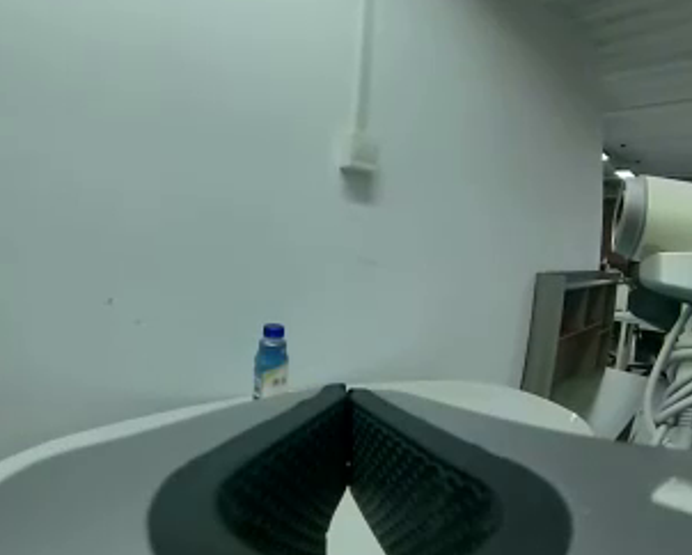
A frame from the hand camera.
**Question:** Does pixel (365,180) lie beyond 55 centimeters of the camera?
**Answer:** Yes.

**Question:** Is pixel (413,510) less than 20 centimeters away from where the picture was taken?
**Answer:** Yes.

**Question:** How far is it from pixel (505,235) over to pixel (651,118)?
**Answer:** 348.8 centimeters.

